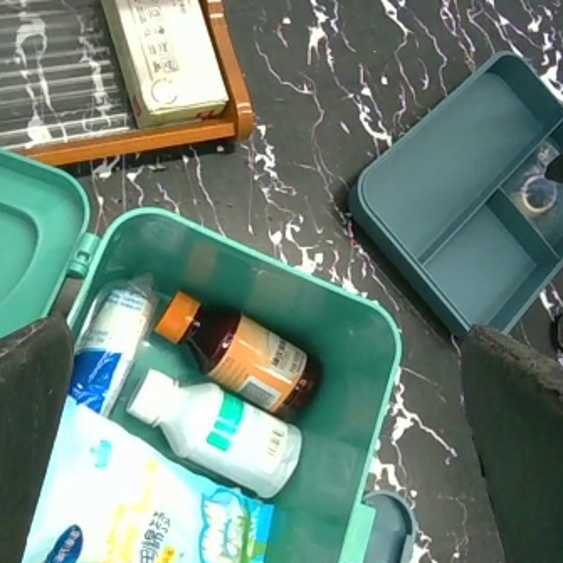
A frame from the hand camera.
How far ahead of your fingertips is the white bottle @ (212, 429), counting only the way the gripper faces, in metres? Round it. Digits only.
0.08
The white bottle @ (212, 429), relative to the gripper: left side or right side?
left
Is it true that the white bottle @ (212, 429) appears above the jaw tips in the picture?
No.
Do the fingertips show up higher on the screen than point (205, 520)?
Yes.
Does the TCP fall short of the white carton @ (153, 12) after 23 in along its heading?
No.
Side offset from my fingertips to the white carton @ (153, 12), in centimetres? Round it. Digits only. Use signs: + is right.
-8
